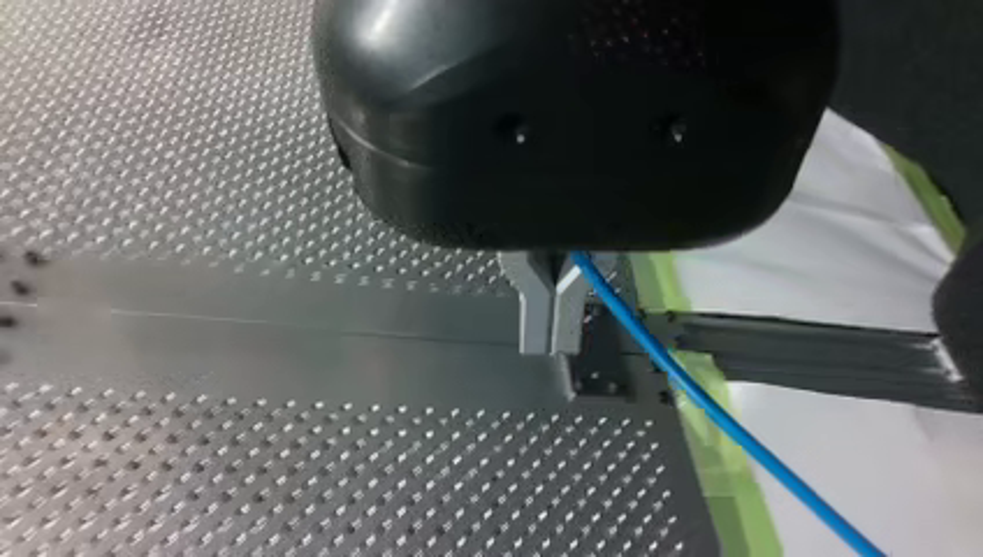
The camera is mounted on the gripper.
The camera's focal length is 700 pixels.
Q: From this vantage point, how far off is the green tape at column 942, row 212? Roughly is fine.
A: approximately 87 cm
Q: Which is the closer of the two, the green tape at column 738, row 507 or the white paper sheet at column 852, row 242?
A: the green tape
